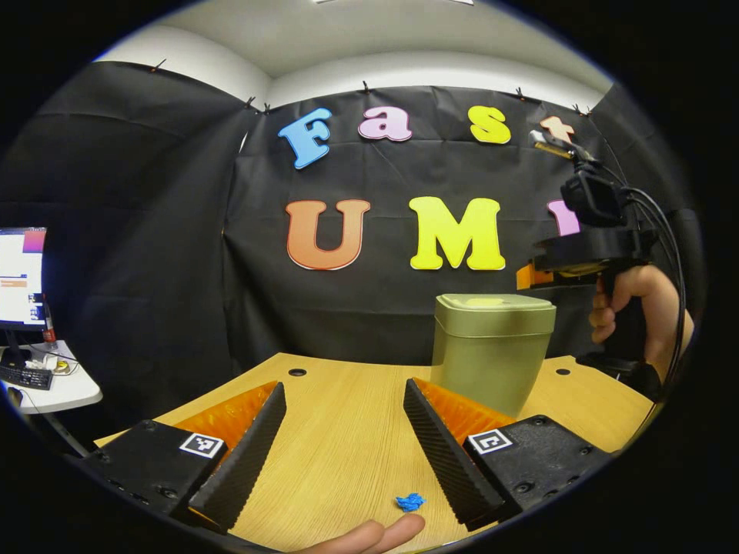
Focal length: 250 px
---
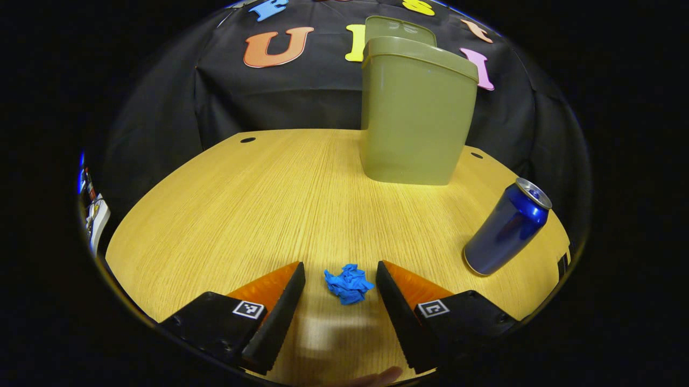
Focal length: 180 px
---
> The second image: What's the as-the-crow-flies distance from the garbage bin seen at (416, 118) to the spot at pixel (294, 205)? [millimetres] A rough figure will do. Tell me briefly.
Around 220 mm, point to point.
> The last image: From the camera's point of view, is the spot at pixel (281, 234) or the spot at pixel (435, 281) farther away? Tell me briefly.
The spot at pixel (281, 234) is further away.
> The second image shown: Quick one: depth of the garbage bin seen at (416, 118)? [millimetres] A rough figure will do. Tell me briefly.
It's roughly 204 mm from the lens.
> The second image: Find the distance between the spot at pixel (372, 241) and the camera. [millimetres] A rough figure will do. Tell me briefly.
Its depth is about 182 mm.
